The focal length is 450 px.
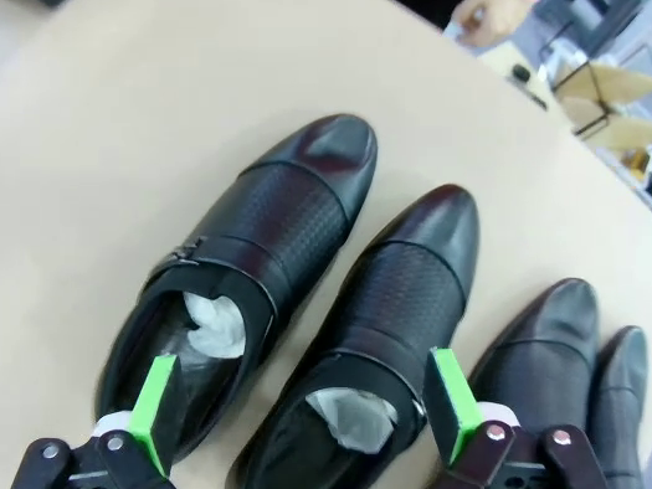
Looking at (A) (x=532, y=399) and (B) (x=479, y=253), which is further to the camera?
(B) (x=479, y=253)

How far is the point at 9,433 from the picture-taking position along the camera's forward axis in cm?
25.9

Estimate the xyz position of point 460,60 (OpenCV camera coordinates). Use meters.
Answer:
(0.124, -0.167, 0.376)

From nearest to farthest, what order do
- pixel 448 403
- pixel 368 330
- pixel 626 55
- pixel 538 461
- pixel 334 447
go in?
pixel 538 461
pixel 448 403
pixel 368 330
pixel 334 447
pixel 626 55

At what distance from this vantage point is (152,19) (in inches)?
13.22

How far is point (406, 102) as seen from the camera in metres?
0.358

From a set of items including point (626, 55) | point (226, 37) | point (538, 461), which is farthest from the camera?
point (626, 55)

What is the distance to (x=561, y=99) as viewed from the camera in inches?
50.47

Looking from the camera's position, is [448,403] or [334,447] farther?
[334,447]

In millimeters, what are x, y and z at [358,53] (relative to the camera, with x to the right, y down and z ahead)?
(29, -162, 360)

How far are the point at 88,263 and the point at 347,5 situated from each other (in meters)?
0.309

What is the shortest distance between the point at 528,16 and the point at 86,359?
6.190ft

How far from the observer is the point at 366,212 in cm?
33.6

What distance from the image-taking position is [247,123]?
1.091 ft

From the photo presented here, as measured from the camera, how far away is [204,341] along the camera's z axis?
0.266 m

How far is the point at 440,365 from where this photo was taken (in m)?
0.126

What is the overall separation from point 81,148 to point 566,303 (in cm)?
39.9

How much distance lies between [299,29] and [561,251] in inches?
11.70

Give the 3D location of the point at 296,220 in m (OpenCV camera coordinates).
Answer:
(-0.017, -0.014, 0.265)

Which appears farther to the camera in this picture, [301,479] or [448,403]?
[301,479]

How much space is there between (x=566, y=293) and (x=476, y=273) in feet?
0.259

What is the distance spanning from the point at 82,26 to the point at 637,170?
170.5cm

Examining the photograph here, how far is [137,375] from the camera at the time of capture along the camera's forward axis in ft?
0.757
